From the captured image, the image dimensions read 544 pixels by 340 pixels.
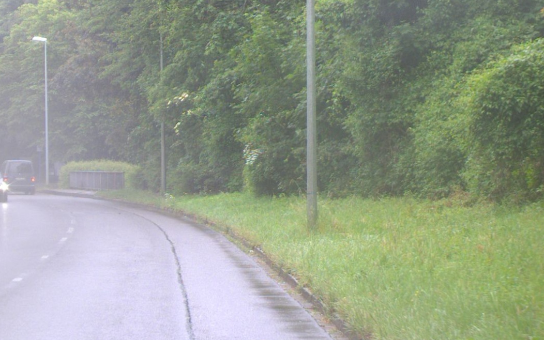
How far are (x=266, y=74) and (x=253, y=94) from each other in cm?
882

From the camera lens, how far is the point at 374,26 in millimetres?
41798

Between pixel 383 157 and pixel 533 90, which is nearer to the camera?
pixel 533 90

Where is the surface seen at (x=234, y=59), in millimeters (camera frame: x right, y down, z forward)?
(-1284, -3801, 61113)

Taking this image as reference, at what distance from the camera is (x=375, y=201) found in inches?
1482

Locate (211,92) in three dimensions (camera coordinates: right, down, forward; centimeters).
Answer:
(-209, -267, 6140)

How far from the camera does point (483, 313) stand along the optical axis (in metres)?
13.1

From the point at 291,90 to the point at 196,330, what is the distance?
110 feet

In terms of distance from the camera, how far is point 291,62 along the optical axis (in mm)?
49254

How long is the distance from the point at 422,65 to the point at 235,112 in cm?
1938

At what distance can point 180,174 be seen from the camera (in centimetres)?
6624

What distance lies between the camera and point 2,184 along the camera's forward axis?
7309 centimetres

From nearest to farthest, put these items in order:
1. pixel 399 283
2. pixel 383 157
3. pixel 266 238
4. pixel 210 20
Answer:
1. pixel 399 283
2. pixel 266 238
3. pixel 383 157
4. pixel 210 20

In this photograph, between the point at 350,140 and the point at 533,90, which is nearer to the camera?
the point at 533,90

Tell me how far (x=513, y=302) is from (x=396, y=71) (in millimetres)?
27233

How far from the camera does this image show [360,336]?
15523 millimetres

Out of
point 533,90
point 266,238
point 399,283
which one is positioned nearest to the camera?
point 399,283

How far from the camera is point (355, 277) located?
1936cm

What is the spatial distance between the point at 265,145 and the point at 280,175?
1.75 meters

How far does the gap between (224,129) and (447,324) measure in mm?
47896

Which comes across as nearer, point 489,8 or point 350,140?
point 489,8

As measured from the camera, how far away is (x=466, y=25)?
40133 mm

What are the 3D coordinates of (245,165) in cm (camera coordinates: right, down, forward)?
(-89, -16, 6040)
